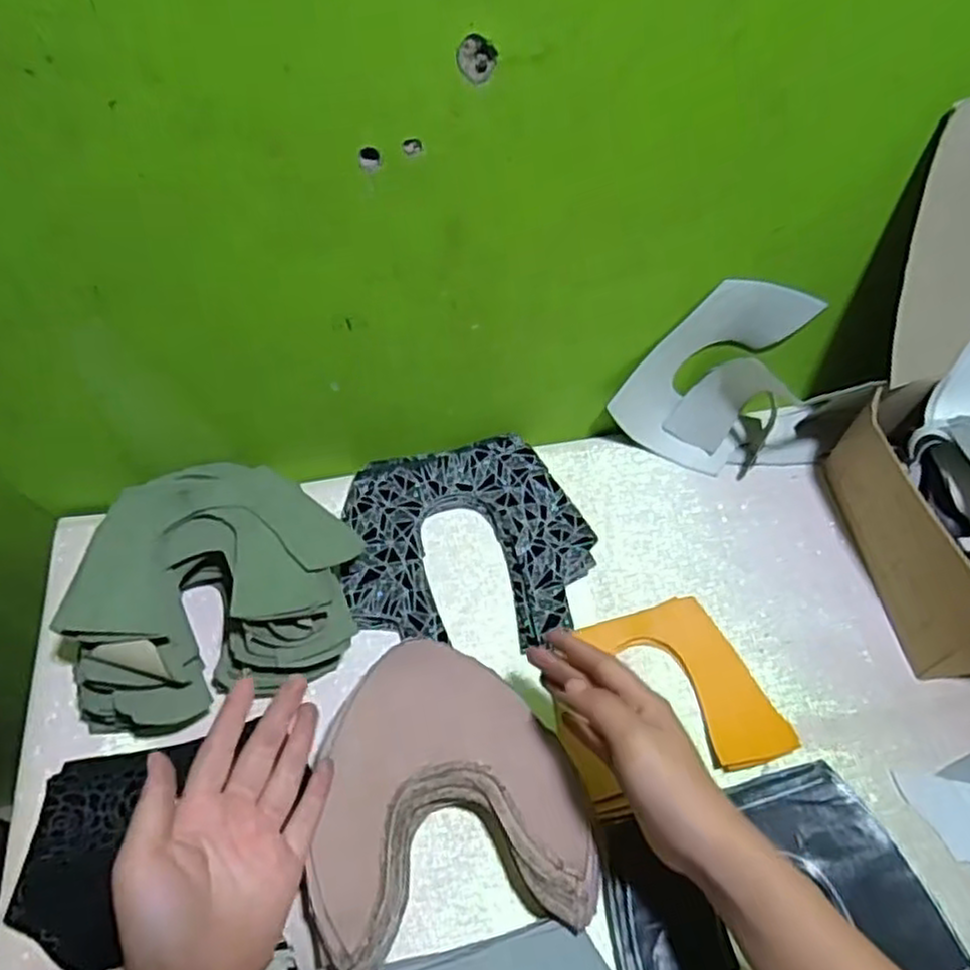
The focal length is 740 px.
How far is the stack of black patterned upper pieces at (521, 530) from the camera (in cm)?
59.4
